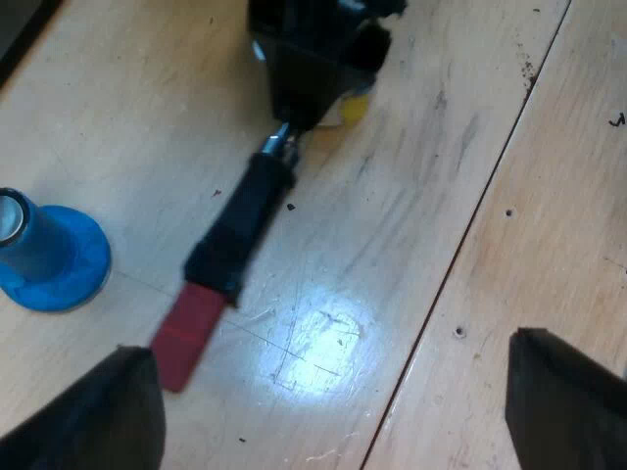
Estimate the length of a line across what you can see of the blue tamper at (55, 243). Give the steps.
Physical span ≈ 5.1 cm
Edge pixels: (55, 205), (55, 311)
Span in the image = 311 − 205 = 106 px
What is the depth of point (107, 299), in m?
0.288
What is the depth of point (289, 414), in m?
0.282
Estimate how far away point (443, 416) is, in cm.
28.8
